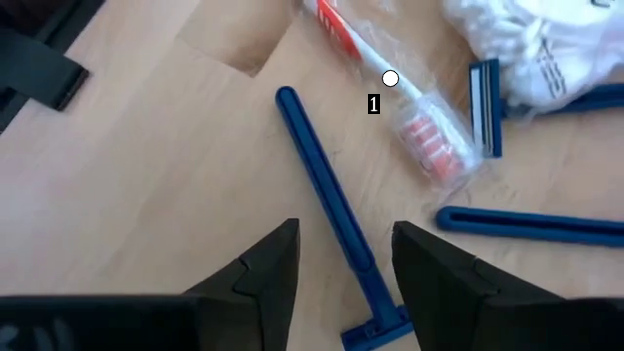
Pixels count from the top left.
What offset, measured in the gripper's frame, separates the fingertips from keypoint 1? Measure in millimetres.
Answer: right 26 mm, up 47 mm, forward 61 mm
